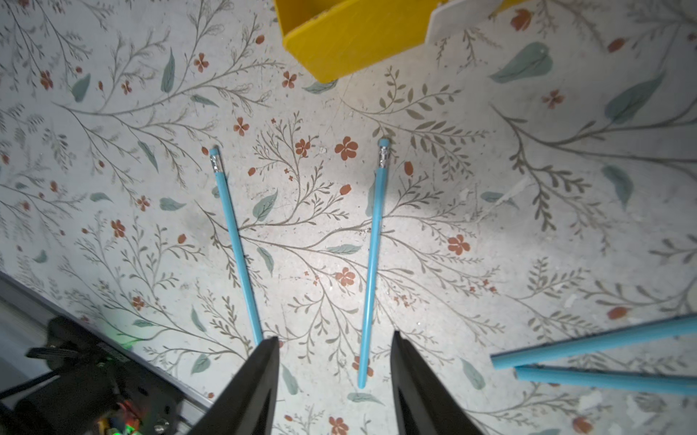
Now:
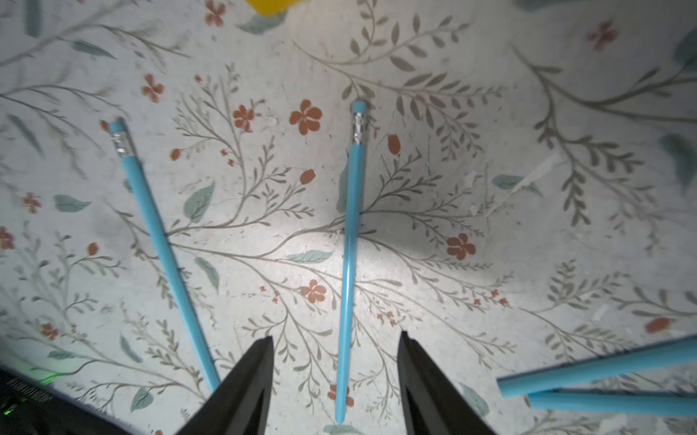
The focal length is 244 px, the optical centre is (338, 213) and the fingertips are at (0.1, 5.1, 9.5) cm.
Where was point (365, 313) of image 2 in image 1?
[384, 296]
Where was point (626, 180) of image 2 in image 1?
[579, 198]
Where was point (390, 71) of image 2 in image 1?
[406, 119]
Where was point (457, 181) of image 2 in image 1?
[454, 196]
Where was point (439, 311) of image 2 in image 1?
[442, 296]
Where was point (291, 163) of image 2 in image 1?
[334, 179]
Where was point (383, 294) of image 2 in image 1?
[399, 280]
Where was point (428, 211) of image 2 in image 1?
[433, 217]
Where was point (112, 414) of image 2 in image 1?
[175, 376]
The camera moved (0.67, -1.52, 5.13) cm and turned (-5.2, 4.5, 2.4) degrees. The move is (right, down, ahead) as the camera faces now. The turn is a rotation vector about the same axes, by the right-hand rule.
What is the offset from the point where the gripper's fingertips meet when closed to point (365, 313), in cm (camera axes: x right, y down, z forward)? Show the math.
Match in image 1: (384, 296)
Lens distortion: small
Without the rotation = (384, 296) rotated by (5.2, -4.5, -2.4) degrees = (366, 270)
Parallax in y = 270 - 313 = -43 px
Pixels from centre = 270 - 213 = 57 px
Depth = (focal length × move down - pixels from centre × move ahead) / parallax = (244 × (-1.52) - 57 × 5.13) / (-43) = (-370.88 - 292.41) / (-43) = -663.29 / (-43) = 15.4 cm
Right of the camera ≈ 1.7 cm
Down from the camera ≈ 5.9 cm
From the fingertips = (right, down, depth) - fingertips = (1.7, 5.9, 15.4) - (0.1, 5.1, 9.5) = (1.6, 0.8, 5.9) cm
Between the fingers? no
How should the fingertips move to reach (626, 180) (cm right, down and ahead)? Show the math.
Match in image 1: (579, 198)
Lens distortion: small
Without the rotation = (579, 198) rotated by (5.2, -4.5, -2.4) degrees = (545, 168)
Parallax in x = 545 - 626 = -81 px
Pixels from centre = 545 - 338 = 207 px
Depth = (focal length × move right - pixels from centre × move ahead) / parallax = (244 × 0.67 - 207 × 5.13) / (-81) = (163.48 - 1061.91) / (-81) = -898.43 / (-81) = 11.1 cm
Right of the camera = (x - centre x) × depth / focal length = (626 - 338) × 11.1 / 244 = 13.1 cm
Down from the camera = (y - centre y) × depth / focal length = (180 - 213) × 11.1 / 244 = -1.5 cm
From the fingertips = (right, down, depth) - fingertips = (13.1, -1.5, 11.1) - (0.1, 5.1, 9.5) = (13.0, -6.6, 1.6) cm
Between the fingers? no
